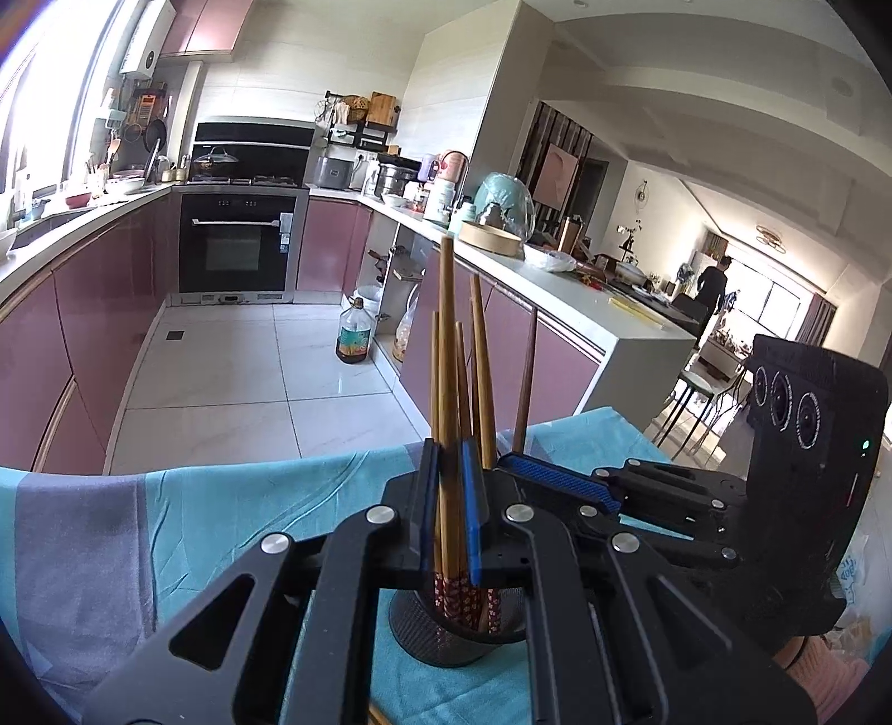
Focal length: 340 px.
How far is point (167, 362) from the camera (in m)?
1.286
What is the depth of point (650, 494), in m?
0.140
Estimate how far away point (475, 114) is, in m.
1.444
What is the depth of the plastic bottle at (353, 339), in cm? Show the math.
Physical size ≈ 34.9 cm
Opposite edges: (350, 363), (359, 297)
Size in the image = √((359 − 350)² + (363 − 297)²) = 67 px
Distance from the camera = focal length × physical size / size in the image = 340 × 34.9 / 67 = 177.1 cm
